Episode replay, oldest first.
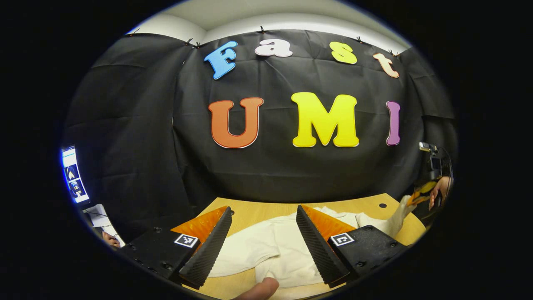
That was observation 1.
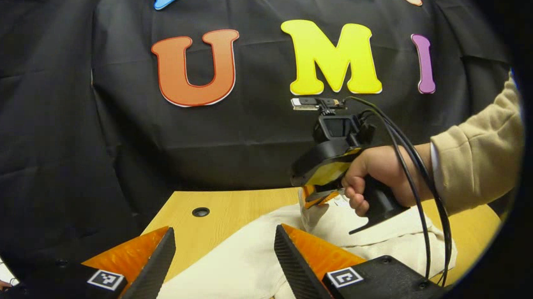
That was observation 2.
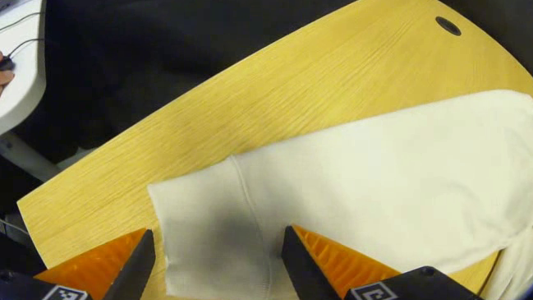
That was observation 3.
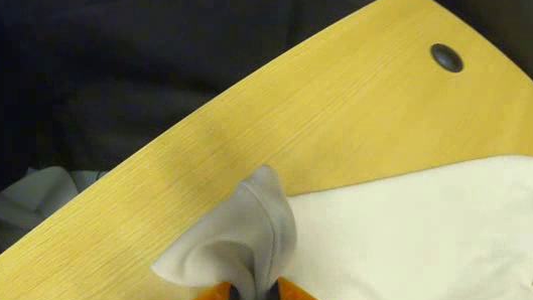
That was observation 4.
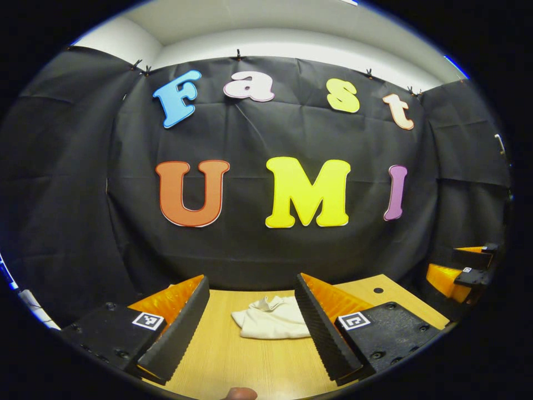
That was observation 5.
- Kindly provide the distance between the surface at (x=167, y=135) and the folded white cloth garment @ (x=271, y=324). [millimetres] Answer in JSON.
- {"estimate_mm": 857}
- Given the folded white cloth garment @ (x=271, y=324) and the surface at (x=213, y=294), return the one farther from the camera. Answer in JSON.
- {"estimate": "surface at (x=213, y=294)"}
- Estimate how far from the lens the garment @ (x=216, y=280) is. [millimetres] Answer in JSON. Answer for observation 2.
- {"estimate_mm": 280}
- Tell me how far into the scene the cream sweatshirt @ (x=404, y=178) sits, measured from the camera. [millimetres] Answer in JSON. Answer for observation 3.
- {"estimate_mm": 177}
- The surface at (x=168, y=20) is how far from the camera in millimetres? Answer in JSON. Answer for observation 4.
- {"estimate_mm": 654}
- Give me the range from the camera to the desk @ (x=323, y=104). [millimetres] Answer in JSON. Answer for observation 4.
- {"estimate_mm": 307}
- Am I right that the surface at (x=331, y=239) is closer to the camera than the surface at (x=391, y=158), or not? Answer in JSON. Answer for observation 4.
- {"estimate": true}
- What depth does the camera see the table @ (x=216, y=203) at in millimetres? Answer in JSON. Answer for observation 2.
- {"estimate_mm": 581}
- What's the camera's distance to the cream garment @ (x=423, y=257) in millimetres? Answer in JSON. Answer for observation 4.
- {"estimate_mm": 242}
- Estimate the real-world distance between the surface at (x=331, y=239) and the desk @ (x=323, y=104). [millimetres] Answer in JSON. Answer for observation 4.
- {"estimate_mm": 145}
